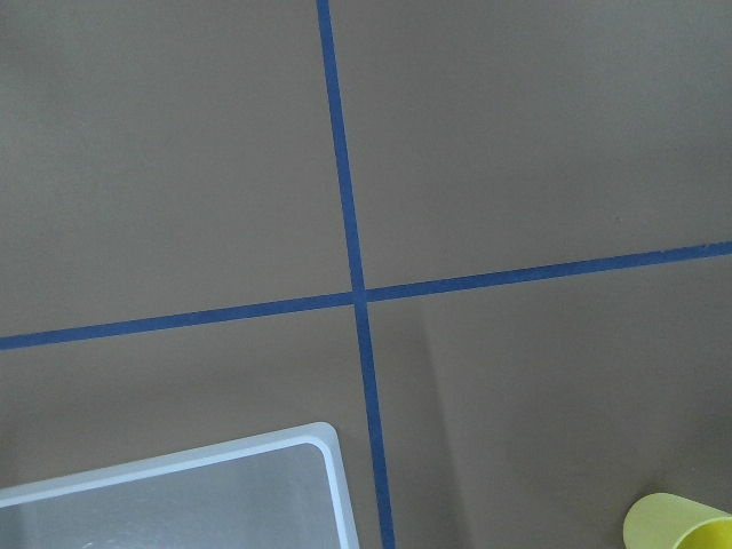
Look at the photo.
Query: I'm wondering how far the spot at pixel (117, 148) is from the spot at pixel (406, 381). Report lengths in cm. Leave out the unit.
Result: 29.9
Query: Can you tell how far the spot at pixel (406, 381) is from the camera (cm)? Leave out the unit.
Result: 40.6
Query: Please determine how far apart the spot at pixel (159, 33) and the spot at pixel (643, 438) are. Report lengths in cm. Leave out the unit.
Result: 49.8
Query: Distance of the spot at pixel (286, 331) from the lens (cm)? Leave out the unit.
Result: 41.4
Query: Can you tell how far the spot at pixel (643, 438) is from the camera (cm)? Leave out the unit.
Result: 39.4
Query: How far is the spot at pixel (25, 321) from where the picture was taken (cm)? Leave out the unit.
Result: 42.3
Query: What's the straight distance from the spot at pixel (286, 331) over to the spot at pixel (25, 321) (cm)? Leave out the unit.
Result: 21.0
